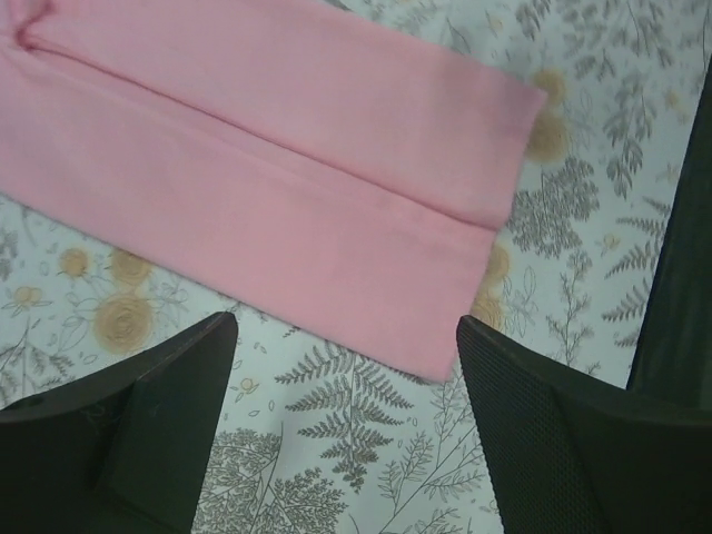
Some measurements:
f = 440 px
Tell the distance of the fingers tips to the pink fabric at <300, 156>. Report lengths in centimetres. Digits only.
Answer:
19.6
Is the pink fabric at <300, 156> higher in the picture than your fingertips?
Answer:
yes
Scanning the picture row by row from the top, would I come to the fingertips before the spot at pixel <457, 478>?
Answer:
yes
